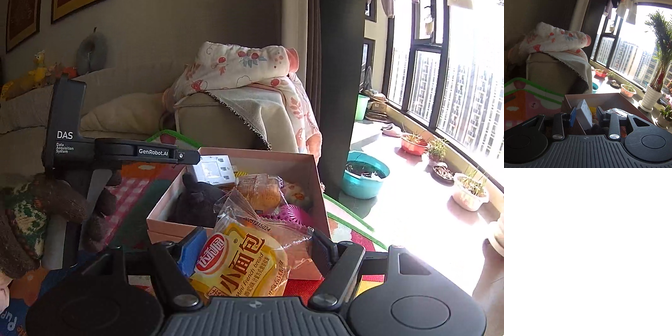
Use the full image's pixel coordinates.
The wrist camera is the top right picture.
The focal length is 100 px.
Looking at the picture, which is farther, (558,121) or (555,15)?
(555,15)

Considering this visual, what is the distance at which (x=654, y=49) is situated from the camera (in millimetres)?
1691

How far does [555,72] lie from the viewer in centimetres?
31.6

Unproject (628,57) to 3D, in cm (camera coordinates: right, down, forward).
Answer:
(104.7, -69.5, 229.9)

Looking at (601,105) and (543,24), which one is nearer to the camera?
(601,105)

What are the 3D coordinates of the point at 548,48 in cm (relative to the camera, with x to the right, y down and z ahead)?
(-15.2, -13.6, 33.4)

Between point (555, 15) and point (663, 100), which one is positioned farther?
point (663, 100)

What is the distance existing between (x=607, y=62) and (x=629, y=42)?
887 millimetres

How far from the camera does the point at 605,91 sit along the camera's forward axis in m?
1.802

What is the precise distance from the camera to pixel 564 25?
0.665 metres

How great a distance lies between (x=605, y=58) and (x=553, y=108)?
2.844 metres

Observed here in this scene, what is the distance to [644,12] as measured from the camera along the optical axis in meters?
1.474

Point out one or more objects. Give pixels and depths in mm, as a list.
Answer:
- floral blanket [554, 38]: 352 mm
- white carton [585, 115]: 164 mm
- colourful play mat [514, 103]: 221 mm

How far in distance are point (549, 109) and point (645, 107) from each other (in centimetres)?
164.3

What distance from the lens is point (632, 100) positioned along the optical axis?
66.98 inches

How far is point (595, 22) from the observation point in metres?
0.838

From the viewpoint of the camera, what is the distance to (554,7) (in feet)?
2.537

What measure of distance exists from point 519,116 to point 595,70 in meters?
2.427
